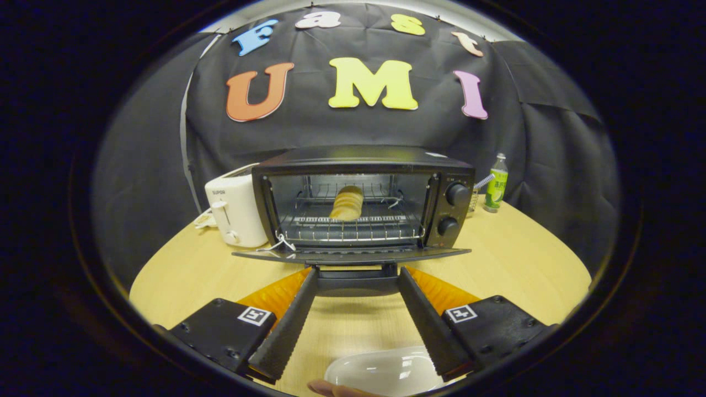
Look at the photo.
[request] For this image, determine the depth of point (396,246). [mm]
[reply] 297mm.
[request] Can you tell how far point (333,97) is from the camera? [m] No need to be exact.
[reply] 0.55m.
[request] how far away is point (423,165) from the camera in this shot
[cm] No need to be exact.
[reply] 22cm.
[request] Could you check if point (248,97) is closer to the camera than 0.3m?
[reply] No.
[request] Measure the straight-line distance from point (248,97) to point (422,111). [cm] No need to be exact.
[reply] 70cm.
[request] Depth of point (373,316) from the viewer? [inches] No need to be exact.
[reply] 8in.
